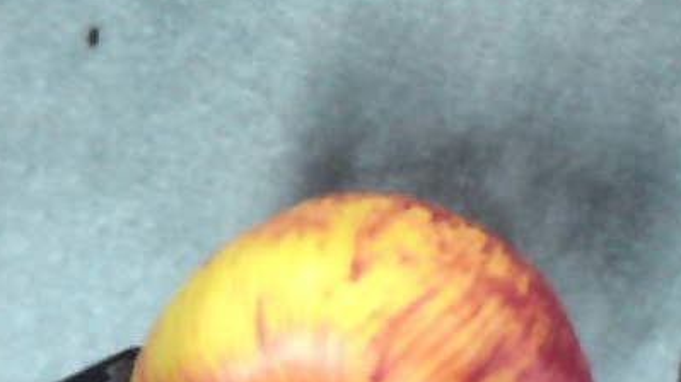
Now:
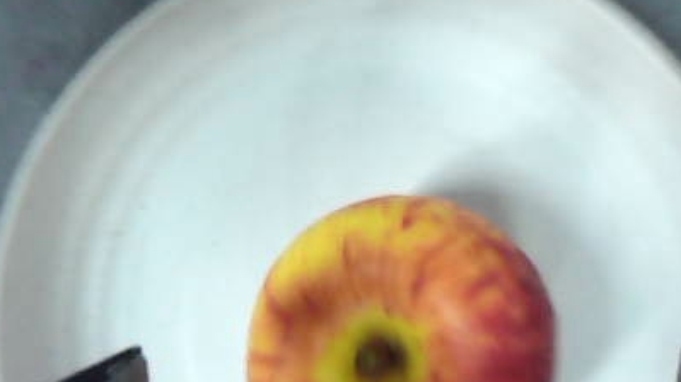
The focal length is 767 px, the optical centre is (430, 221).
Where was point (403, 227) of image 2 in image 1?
moved
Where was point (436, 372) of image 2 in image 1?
moved
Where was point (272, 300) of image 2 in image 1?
moved
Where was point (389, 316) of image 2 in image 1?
moved
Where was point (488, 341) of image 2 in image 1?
moved
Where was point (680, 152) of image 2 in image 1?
out of view
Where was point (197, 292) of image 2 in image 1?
out of view
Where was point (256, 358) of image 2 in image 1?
moved
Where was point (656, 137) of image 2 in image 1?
out of view
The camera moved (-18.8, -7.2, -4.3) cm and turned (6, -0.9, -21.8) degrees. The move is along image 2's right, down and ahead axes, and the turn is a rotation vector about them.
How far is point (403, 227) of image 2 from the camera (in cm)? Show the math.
In image 1: it moved, so can't triangulate
Estimated depth ~ 15.4 cm
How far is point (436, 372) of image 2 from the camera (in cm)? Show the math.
In image 1: it moved, so can't triangulate
Estimated depth ~ 15.1 cm
